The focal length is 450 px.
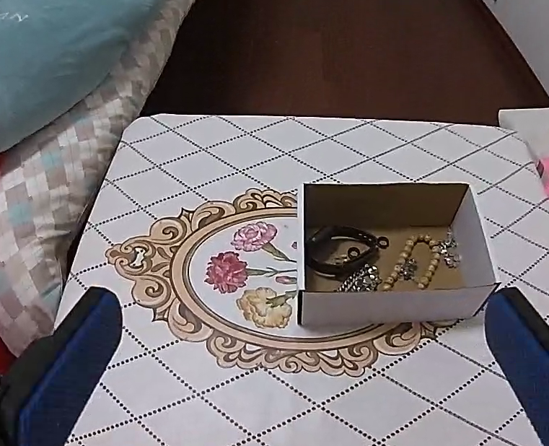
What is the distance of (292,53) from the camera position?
57.09 inches

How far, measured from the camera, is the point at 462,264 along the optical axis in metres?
0.432

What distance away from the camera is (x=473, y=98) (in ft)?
4.268

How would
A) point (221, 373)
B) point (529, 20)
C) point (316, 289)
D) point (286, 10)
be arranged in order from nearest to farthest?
point (221, 373), point (316, 289), point (529, 20), point (286, 10)

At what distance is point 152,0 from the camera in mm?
660

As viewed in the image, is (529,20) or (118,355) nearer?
(118,355)

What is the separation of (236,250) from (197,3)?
5.160ft

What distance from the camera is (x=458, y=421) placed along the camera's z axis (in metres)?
0.345

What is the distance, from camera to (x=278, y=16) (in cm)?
161.2

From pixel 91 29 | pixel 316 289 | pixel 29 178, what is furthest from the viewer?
pixel 91 29

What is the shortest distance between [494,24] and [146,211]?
1.620m

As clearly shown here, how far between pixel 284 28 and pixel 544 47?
0.948m

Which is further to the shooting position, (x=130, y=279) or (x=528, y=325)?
(x=130, y=279)

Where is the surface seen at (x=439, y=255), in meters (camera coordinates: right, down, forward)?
(0.174, 0.037, 0.447)

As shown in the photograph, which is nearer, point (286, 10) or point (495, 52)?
point (495, 52)

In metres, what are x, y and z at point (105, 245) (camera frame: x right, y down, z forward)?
(-0.187, 0.028, 0.468)

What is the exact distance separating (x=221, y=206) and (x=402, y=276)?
0.212 meters

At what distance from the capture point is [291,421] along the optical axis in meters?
0.357

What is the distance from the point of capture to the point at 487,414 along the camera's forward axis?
0.345 metres

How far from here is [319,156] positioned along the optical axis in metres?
0.542

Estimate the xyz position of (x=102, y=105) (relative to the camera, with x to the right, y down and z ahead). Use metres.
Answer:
(-0.257, -0.167, 0.602)

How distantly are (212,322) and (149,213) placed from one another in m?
0.154

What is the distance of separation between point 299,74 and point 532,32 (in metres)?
0.825
